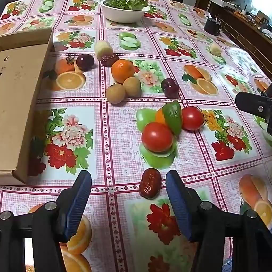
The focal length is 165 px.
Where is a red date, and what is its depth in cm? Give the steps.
Location: (149, 186)
Edge pixels: (146, 199), (154, 168)
Size in the image = √((154 − 146)² + (199 − 168)²) = 32 px
True size ≈ 3.1 cm
Depth = focal length × true size / size in the image = 165 × 3.1 / 32 = 16.0 cm
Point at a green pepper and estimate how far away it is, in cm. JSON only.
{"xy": [172, 116], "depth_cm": 17.6}
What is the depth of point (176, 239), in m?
0.127
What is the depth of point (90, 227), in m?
0.128
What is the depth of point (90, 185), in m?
0.113
